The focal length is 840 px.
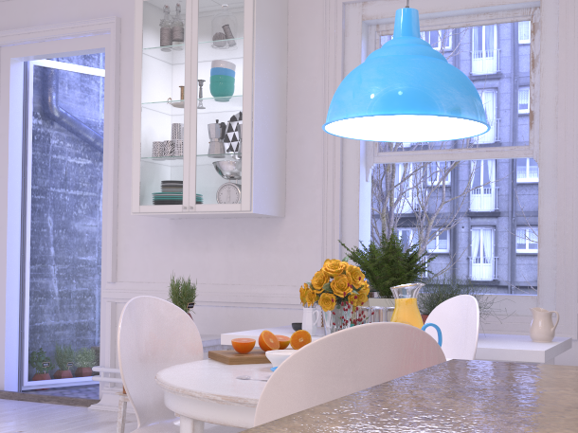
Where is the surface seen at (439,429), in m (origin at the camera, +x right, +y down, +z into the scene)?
(0.09, 0.13, 0.51)

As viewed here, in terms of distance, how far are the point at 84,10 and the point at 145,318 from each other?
3633 mm

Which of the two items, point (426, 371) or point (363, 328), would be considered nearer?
point (426, 371)

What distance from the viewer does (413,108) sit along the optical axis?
2578mm

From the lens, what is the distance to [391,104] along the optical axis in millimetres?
2593

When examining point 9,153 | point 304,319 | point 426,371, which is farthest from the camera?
point 9,153

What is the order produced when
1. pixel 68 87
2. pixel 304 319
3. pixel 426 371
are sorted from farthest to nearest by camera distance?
pixel 68 87 → pixel 304 319 → pixel 426 371

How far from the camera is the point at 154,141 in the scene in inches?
196

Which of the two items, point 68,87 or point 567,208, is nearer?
point 567,208

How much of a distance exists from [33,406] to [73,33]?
8.18 feet

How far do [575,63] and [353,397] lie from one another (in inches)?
158

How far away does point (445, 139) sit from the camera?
10.0ft

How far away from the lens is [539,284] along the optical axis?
4337 mm

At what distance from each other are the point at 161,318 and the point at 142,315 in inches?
3.5

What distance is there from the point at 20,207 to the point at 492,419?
19.8 feet

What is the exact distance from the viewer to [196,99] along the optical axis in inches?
192

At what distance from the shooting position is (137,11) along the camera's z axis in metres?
5.09

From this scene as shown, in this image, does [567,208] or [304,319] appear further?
[567,208]

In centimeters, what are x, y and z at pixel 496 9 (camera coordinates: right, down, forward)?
(114, -113, 459)

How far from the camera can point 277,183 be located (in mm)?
4926

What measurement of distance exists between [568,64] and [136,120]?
8.08 ft

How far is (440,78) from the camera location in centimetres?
263

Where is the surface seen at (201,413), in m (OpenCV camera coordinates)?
(-0.22, 0.50, 2.11)
